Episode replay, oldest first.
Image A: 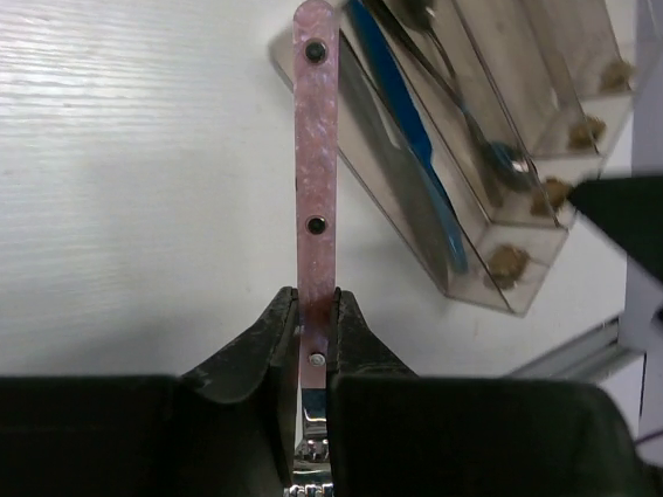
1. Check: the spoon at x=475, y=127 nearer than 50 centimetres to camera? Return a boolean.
true
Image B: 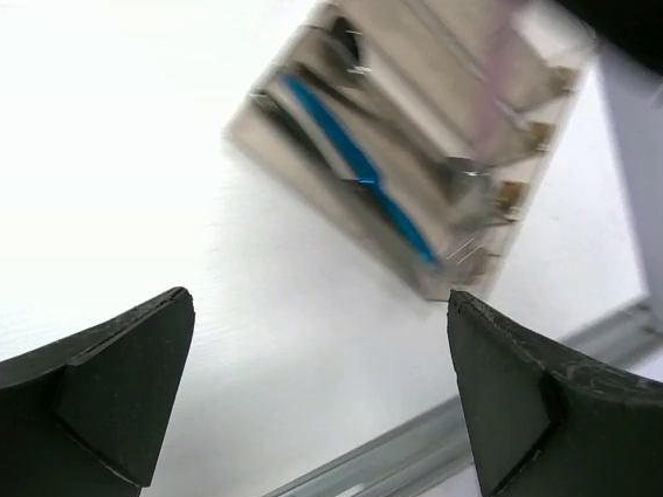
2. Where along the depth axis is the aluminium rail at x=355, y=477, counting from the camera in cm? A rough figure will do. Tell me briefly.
36 centimetres or so.
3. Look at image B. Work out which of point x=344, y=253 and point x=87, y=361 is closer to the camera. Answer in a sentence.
It looks like point x=87, y=361 is nearer.
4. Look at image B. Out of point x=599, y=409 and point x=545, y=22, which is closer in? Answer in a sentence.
Point x=599, y=409 sits closer.
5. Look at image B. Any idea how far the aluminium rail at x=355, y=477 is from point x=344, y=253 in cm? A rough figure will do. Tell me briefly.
Straight line: 18 centimetres.
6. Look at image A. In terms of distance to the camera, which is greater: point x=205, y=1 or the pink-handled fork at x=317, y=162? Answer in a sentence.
Point x=205, y=1 lies farther out.
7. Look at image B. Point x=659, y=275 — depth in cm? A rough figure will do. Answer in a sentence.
The camera is 61 centimetres from point x=659, y=275.
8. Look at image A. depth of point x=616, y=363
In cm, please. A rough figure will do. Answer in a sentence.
The depth is 58 centimetres.
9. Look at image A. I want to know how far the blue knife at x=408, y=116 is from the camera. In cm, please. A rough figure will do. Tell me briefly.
31 centimetres.
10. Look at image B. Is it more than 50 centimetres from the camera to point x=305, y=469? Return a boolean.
false
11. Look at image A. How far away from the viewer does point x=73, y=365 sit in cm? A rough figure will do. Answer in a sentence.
It's roughly 21 centimetres from the lens.
